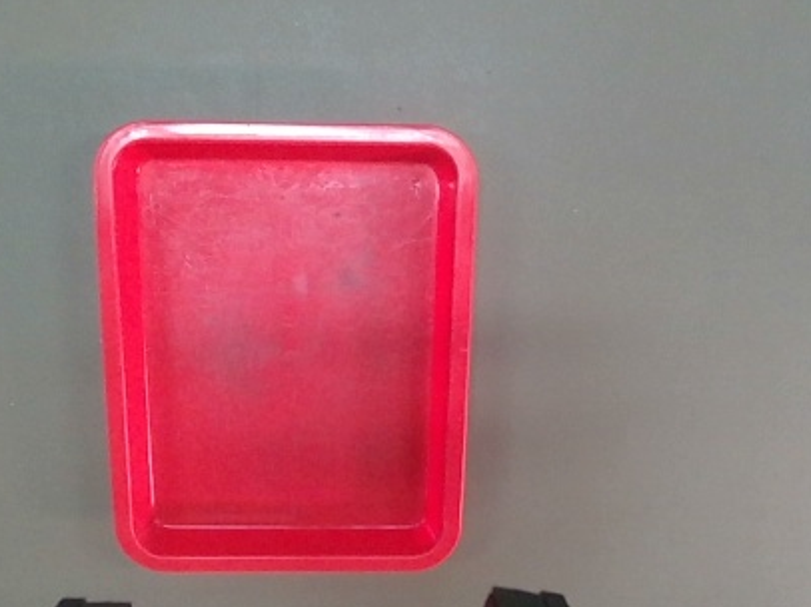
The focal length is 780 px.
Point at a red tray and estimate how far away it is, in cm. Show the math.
Position in the image: (286, 264)
Opposite edges: (286, 126), (286, 570)
Apparent span = 570 - 126 = 444 px
Real span ~ 32.9 cm
Distance = focal length * real span / apparent span = 780 * 32.9 / 444 = 57.8 cm
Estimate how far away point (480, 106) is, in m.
0.554
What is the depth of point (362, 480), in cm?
61.5
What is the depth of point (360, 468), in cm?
61.3
